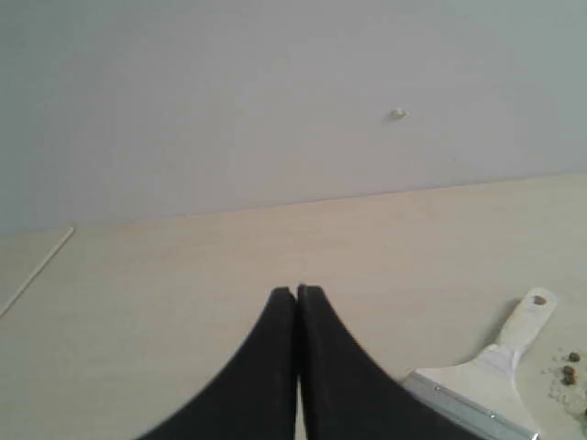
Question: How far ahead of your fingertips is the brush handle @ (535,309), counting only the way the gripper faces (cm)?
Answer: Still 24.0 cm.

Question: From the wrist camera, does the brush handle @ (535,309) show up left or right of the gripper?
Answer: It's right for the brush handle @ (535,309).

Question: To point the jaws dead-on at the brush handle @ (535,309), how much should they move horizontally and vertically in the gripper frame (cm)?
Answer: Move the gripper 21.2 cm to the right and 15.9 cm down.

